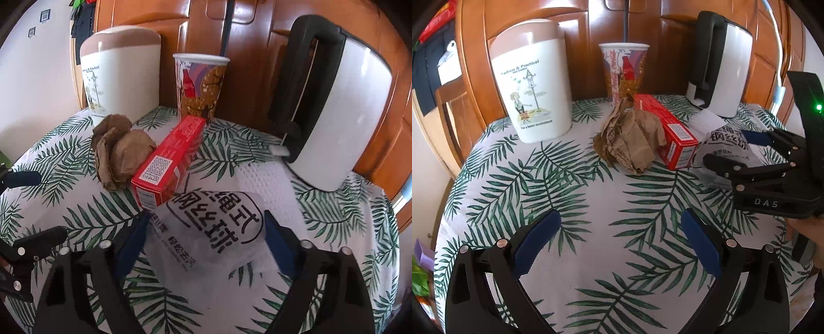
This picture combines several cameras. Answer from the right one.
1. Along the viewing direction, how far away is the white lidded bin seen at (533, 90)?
From where the picture was taken, the white lidded bin seen at (533, 90) is about 164 mm away.
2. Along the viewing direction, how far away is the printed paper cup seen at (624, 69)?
From where the picture was taken, the printed paper cup seen at (624, 69) is about 223 mm away.
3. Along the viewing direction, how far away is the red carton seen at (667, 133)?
From where the picture was taken, the red carton seen at (667, 133) is about 172 mm away.
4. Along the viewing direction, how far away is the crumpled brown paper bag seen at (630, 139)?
From where the picture was taken, the crumpled brown paper bag seen at (630, 139) is about 149 mm away.
